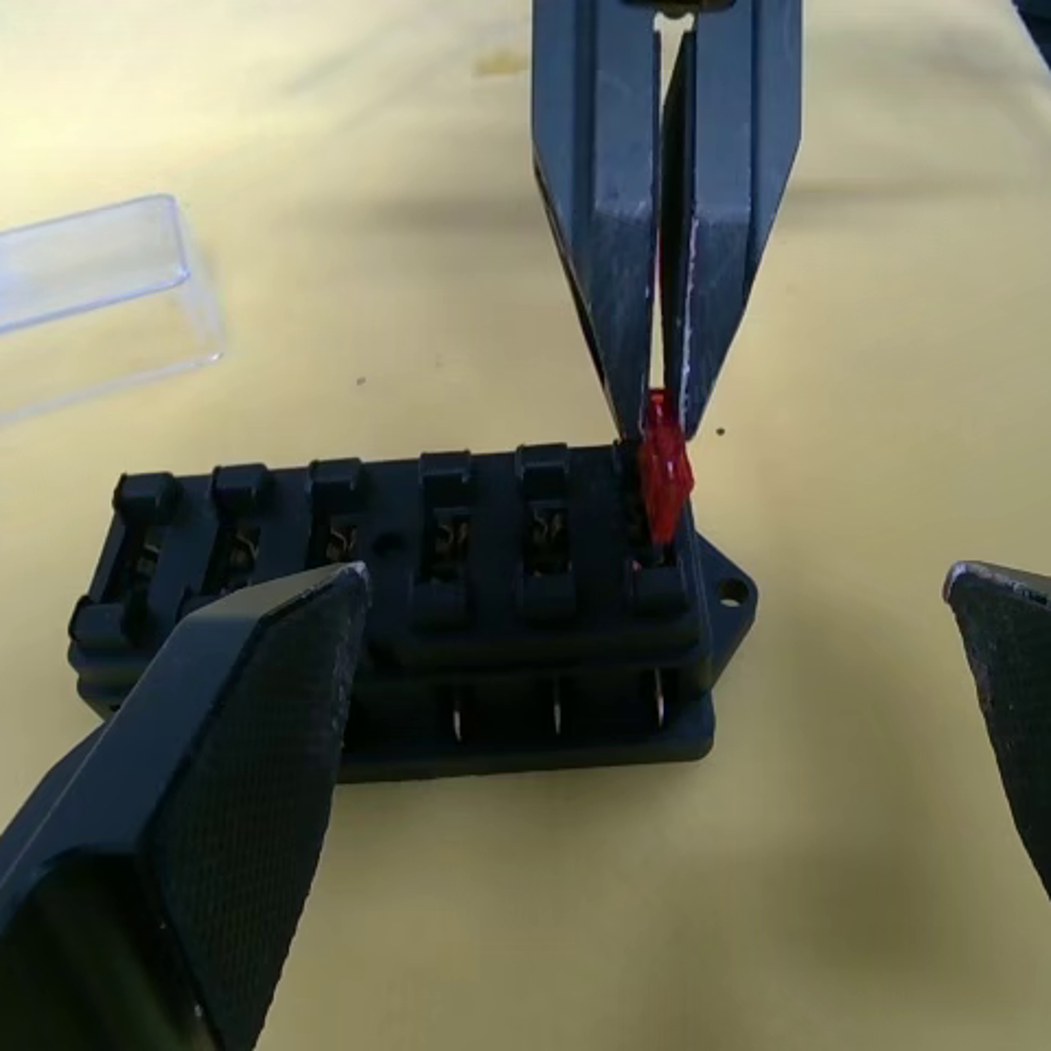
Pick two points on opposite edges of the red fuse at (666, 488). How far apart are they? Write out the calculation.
Physical size ≈ 2.0 cm
Edge pixels: (666, 390), (666, 544)
Apparent size = 544 − 390 = 154 px
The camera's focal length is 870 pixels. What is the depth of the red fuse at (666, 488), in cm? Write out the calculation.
Distance from the camera = focal length × physical size ÷ apparent size = 870 × 2.0 ÷ 154 = 11.3 cm
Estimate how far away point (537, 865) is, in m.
0.122
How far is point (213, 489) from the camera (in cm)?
13.1
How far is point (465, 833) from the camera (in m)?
0.126
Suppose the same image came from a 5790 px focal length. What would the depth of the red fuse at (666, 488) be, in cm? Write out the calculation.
Distance from the camera = focal length × physical size ÷ apparent size = 5790 × 2.0 ÷ 154 = 75.2 cm
